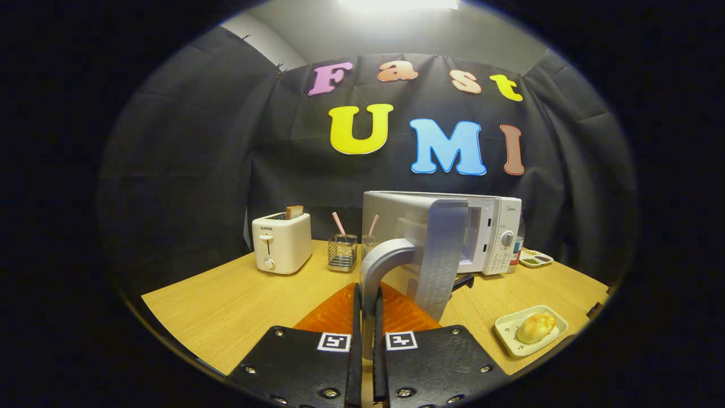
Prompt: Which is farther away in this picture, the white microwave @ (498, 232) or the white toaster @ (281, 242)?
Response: Looks like the white toaster.

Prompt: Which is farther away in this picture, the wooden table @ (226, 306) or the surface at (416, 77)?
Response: Looks like the surface at (416, 77).

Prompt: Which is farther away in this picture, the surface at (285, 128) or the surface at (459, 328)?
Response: Looks like the surface at (285, 128).

